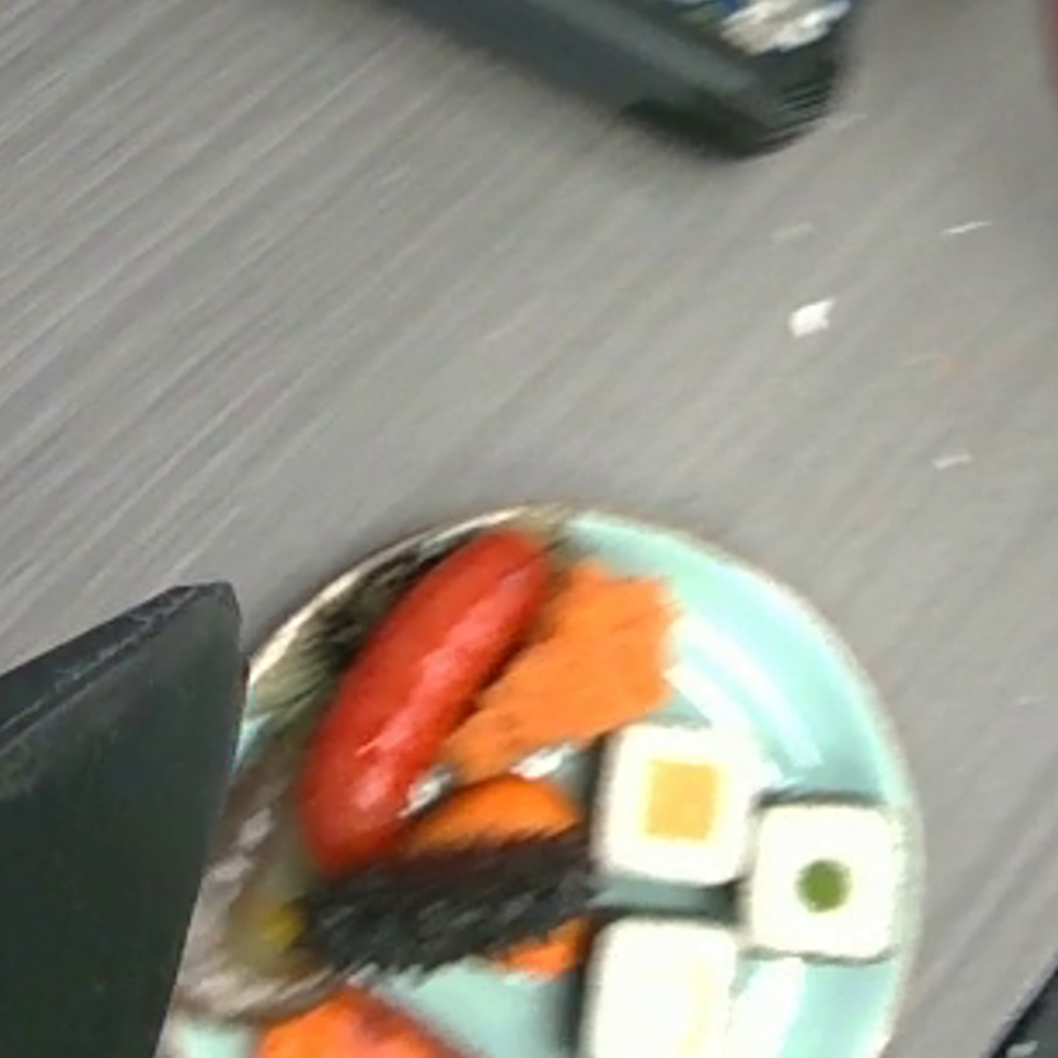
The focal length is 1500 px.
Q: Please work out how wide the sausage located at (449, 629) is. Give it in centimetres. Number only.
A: 2.9
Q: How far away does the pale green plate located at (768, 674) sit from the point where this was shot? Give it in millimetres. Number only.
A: 419
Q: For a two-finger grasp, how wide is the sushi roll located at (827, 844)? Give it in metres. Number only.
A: 0.042
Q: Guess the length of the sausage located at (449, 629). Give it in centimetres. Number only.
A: 9.2
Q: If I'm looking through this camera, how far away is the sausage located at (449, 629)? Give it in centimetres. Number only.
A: 36.8
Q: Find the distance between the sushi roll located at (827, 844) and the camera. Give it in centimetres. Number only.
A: 39.6
